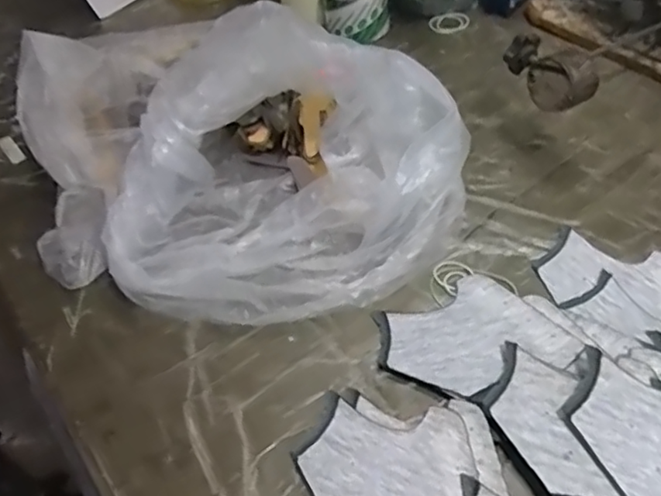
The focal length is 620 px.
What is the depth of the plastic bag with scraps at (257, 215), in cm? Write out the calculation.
Edge pixels: (24, 138), (469, 138)
True size ~ 39.0 cm
Apparent size = 469 - 24 = 445 px
Distance = focal length * true size / apparent size = 620 * 39.0 / 445 = 54.3 cm
